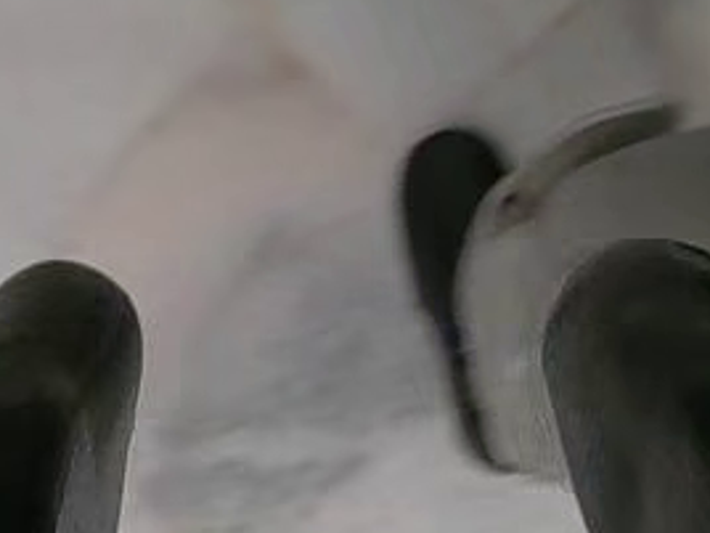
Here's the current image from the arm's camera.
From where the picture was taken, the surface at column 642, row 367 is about 3.3 inches away.
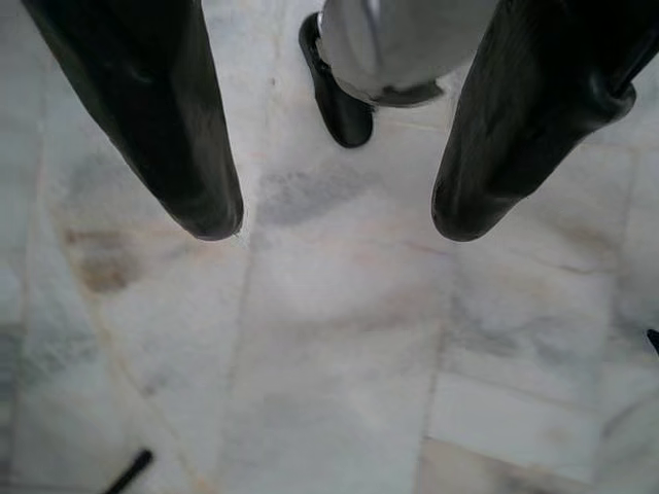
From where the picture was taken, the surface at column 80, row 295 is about 23.7 inches away.
